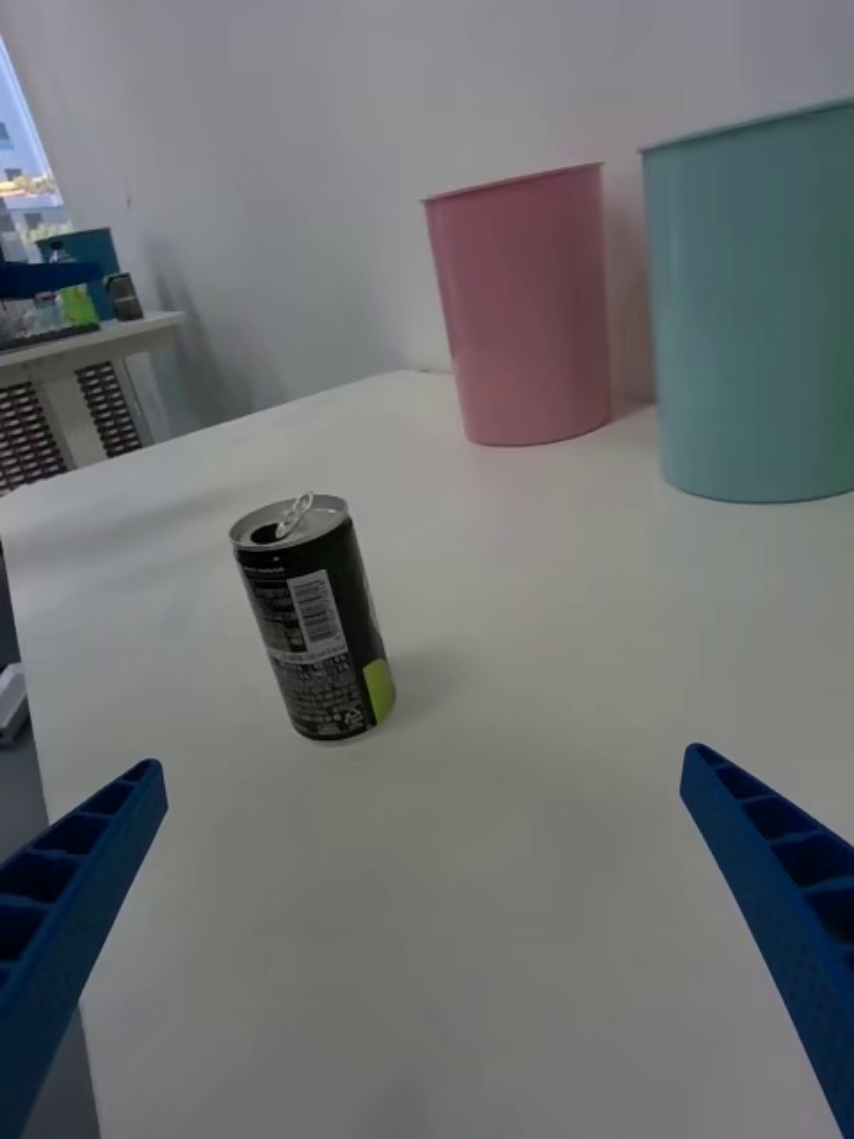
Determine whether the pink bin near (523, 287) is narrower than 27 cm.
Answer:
yep
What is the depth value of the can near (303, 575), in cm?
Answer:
28 cm
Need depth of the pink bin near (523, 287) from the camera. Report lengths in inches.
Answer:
23 in
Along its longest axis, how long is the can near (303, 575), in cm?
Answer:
11 cm
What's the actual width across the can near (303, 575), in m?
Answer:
0.05 m
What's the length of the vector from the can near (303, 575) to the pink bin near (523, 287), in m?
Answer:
0.42 m
